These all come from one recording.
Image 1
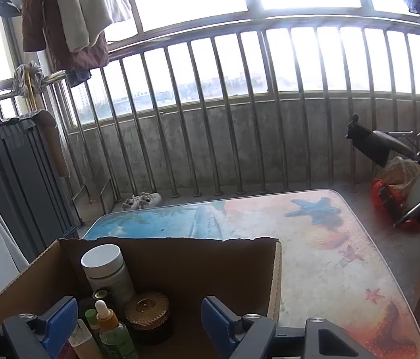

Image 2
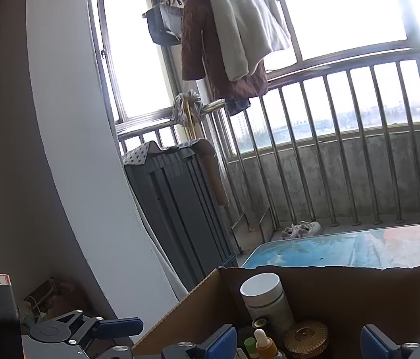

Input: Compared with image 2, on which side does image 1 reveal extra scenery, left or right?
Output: right
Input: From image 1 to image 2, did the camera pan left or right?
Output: left
